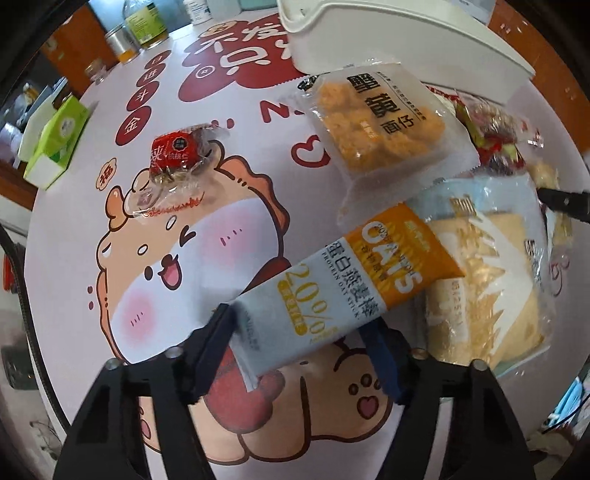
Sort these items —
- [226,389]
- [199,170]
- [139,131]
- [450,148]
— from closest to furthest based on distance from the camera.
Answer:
[450,148], [226,389], [199,170], [139,131]

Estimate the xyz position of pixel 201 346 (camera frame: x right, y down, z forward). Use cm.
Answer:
(-3.5, 3.6, 7.6)

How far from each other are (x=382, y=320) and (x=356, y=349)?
0.033 meters

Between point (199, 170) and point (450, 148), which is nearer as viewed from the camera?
point (450, 148)

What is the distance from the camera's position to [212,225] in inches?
5.54

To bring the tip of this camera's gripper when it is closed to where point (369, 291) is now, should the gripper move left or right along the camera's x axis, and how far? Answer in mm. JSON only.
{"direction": "right", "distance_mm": 32}

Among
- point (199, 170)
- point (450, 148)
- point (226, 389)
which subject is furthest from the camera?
point (199, 170)

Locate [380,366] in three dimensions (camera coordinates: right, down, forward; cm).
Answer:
(3.5, 4.7, 7.8)

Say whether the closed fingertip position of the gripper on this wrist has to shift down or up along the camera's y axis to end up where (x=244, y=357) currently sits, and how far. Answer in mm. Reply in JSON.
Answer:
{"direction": "down", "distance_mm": 19}

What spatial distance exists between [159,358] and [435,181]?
0.152m

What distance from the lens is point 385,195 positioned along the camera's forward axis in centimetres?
10.4

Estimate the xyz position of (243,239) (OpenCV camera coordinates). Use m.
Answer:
(-0.031, -0.007, 0.136)

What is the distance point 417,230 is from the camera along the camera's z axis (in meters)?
0.091

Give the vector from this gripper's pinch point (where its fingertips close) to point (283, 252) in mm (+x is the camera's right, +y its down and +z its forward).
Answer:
(-5, -33, 2)

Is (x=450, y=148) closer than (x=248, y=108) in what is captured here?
Yes

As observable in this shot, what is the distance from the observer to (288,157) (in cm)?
14.8

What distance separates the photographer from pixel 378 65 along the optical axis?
0.105 m

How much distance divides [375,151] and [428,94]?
61 millimetres

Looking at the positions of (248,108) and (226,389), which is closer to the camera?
(226,389)

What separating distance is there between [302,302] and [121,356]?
0.152 m

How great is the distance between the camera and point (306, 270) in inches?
4.00

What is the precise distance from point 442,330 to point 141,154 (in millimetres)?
269

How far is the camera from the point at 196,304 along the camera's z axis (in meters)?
0.129

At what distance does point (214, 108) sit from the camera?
17.0 centimetres

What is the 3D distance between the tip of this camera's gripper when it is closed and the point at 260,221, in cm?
5.7

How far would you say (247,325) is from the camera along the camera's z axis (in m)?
0.104
